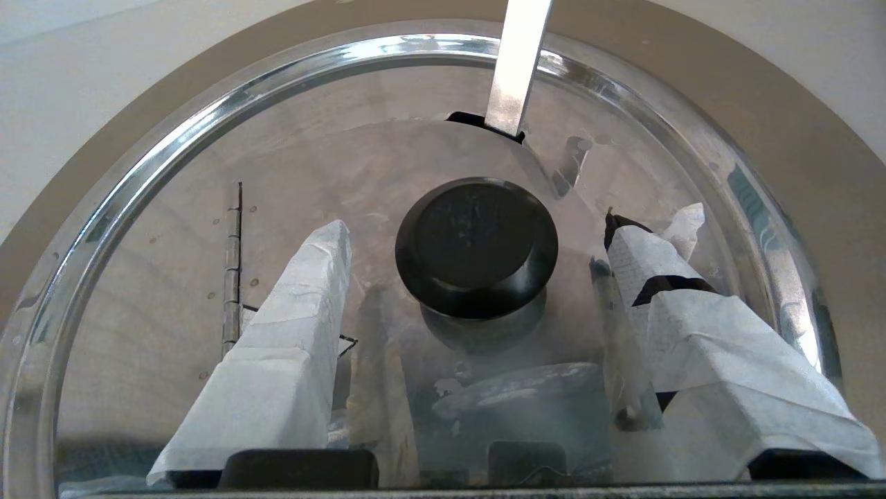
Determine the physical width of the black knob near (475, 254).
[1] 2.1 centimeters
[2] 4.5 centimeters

2

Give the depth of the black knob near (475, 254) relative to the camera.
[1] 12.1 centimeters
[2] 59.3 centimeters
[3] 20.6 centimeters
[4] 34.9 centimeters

1

